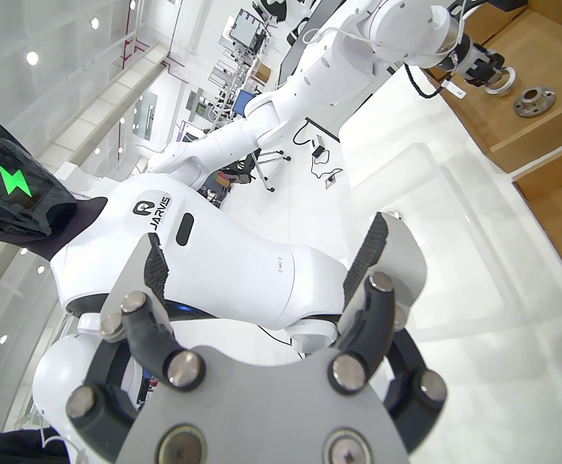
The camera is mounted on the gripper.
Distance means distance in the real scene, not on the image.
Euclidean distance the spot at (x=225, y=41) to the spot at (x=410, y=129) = 5.43 m.
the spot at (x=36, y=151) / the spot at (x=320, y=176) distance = 5.24 m.
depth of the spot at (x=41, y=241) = 0.36 m.
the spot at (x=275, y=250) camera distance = 0.52 m.
